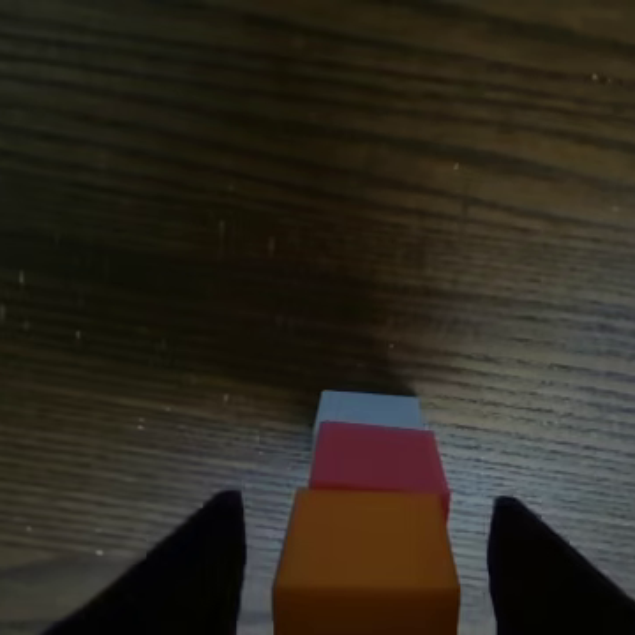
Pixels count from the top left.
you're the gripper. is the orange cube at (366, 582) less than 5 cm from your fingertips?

yes

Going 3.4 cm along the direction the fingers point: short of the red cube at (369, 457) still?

no

